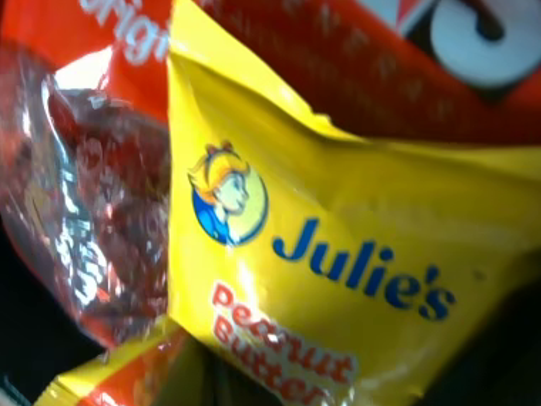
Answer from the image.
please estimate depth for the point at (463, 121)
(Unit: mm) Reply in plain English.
The picture puts the point at (463, 121) at a depth of 64 millimeters.

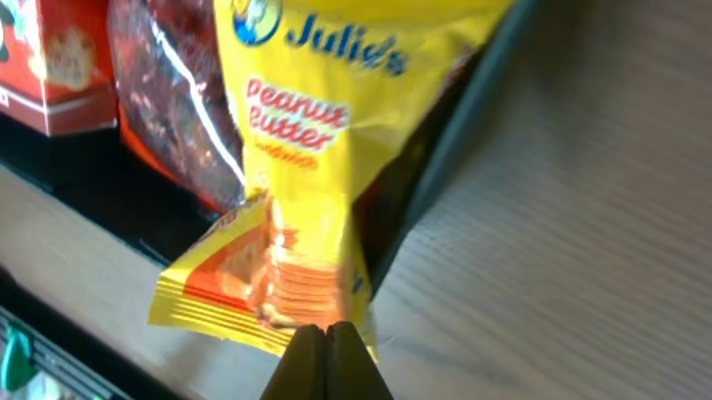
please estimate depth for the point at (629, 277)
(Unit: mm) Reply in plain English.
The picture puts the point at (629, 277) at a depth of 204 millimeters.

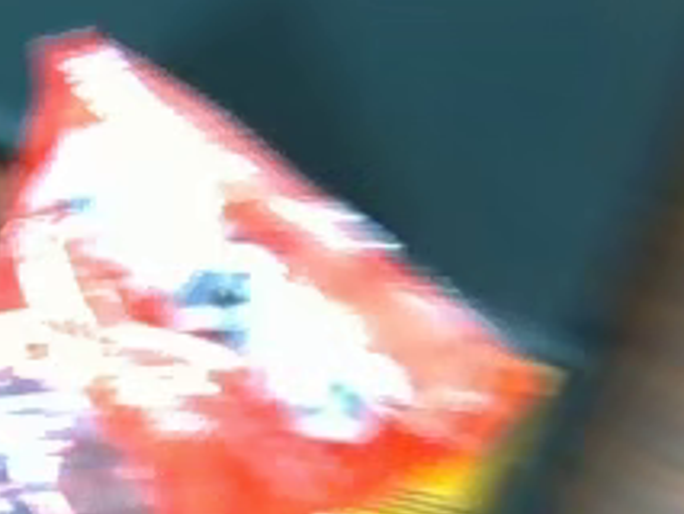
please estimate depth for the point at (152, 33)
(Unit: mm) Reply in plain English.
The picture puts the point at (152, 33) at a depth of 247 millimeters.

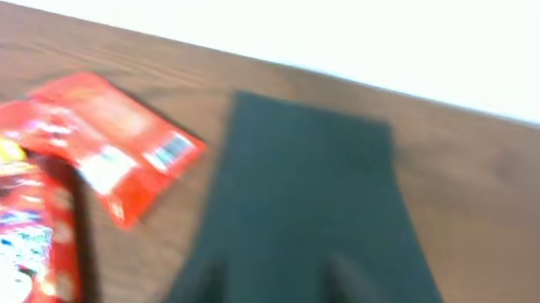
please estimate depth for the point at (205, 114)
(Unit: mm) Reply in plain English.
The picture puts the point at (205, 114) at a depth of 371 millimeters.

